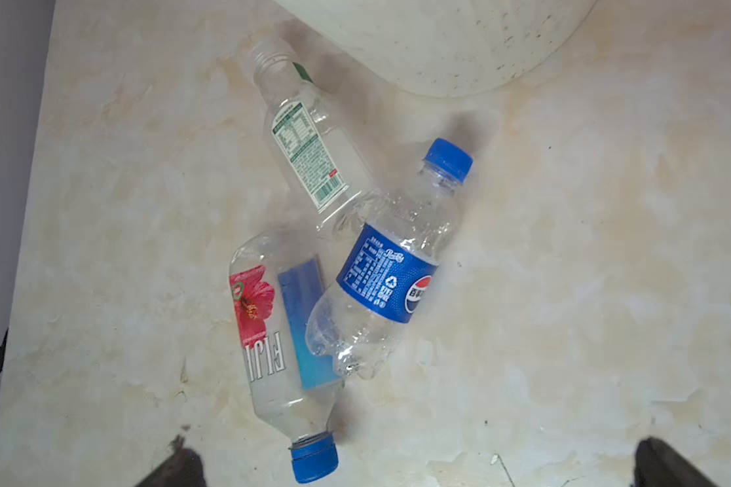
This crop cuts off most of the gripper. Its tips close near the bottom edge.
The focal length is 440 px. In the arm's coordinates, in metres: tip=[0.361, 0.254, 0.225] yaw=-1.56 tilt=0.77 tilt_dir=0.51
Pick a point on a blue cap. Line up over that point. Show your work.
Blue cap: at (449, 160)
Going straight down, the gripper lands at: (548, 359)
Offset right in the picture ~ -0.052 m
Offset up in the picture ~ 0.120 m
Picture right, in the arm's axes = (cos(yaw), sin(yaw)) = (cos(-1.56), sin(-1.56)) = (0.011, -1.000)
Picture up, in the arm's axes = (-sin(yaw), cos(yaw)) = (1.000, 0.011)
Move = offset right * picture right + offset up * picture up = -0.052 * (0.011, -1.000) + 0.120 * (1.000, 0.011) = (0.119, 0.053) m
Goal = tip + move = (0.361, 0.254) + (0.119, 0.053) = (0.480, 0.307) m
Length of the move = sqrt(0.119**2 + 0.053**2) = 0.130 m
Lined up to begin with (within 0.02 m)? 0.130 >= 0.02, so no
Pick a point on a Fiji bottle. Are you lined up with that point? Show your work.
Fiji bottle: at (276, 338)
Going straight down, the gripper lands at: (548, 359)
Offset right in the picture ~ -0.174 m
Offset up in the picture ~ 0.012 m
Picture right, in the arm's axes = (cos(yaw), sin(yaw)) = (cos(-1.56), sin(-1.56)) = (0.011, -1.000)
Picture up, in the arm's axes = (-sin(yaw), cos(yaw)) = (1.000, 0.011)
Move = offset right * picture right + offset up * picture up = -0.174 * (0.011, -1.000) + 0.012 * (1.000, 0.011) = (0.010, 0.174) m
Goal = tip + move = (0.361, 0.254) + (0.010, 0.174) = (0.371, 0.428) m
Length of the move = sqrt(0.010**2 + 0.174**2) = 0.174 m
Lined up (within 0.02 m)? 0.174 >= 0.02, so no
